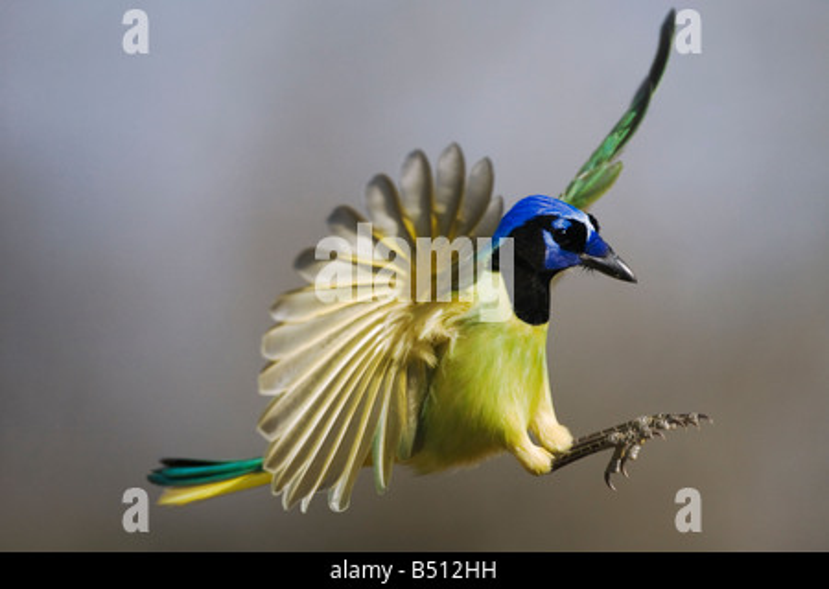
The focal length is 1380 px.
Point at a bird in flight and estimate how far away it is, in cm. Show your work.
Pixel: (426, 332)
Edges: (166, 503), (669, 50)
Apparent span = sqrt((669 - 166)^2 + (503 - 50)^2) = 677 px
Physical span ≈ 23.0 cm
Distance from the camera = focal length * physical span / apparent span = 1380 * 23.0 / 677 = 46.9 cm
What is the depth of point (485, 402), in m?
0.486
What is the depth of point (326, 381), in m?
0.460
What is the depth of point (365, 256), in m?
0.443
